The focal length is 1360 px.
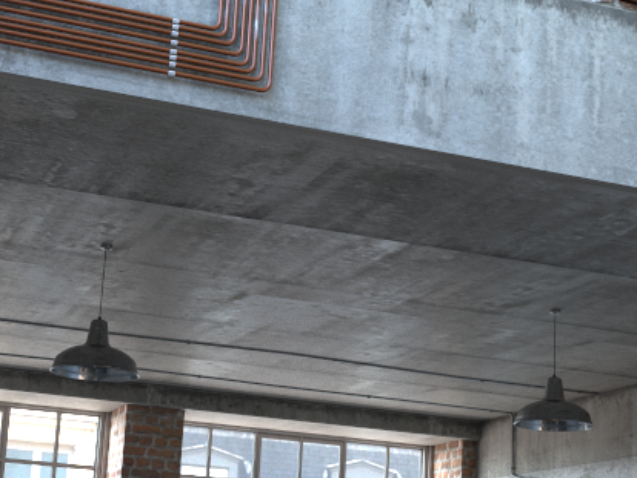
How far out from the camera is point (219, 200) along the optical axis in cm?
529

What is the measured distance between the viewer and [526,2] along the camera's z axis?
488 cm

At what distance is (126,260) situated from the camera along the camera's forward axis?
8161 millimetres

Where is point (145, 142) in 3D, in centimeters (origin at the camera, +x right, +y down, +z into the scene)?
(-59, -33, 468)

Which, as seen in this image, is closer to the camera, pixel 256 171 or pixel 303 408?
pixel 256 171

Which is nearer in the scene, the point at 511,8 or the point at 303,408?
the point at 511,8

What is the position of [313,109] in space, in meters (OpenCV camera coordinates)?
(-0.02, -0.42, 4.48)

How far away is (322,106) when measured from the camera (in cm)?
449

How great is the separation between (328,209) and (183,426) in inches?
334

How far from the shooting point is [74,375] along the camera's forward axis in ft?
25.7

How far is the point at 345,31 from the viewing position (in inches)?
181

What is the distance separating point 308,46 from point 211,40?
0.34 meters

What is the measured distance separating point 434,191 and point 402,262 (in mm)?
2846

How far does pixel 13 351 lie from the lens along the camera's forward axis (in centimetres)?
1129

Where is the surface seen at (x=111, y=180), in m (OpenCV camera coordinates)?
(-0.77, -0.22, 5.11)

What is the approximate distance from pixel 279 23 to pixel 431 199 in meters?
0.99

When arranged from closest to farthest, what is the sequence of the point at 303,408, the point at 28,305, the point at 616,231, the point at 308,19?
the point at 308,19
the point at 616,231
the point at 28,305
the point at 303,408

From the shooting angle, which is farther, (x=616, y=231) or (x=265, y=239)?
(x=265, y=239)

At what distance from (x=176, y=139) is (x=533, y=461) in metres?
8.65

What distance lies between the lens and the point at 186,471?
1336 cm

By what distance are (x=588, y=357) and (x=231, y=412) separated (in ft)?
12.7

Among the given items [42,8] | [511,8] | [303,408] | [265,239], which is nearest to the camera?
[42,8]

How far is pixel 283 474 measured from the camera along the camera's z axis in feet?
45.0
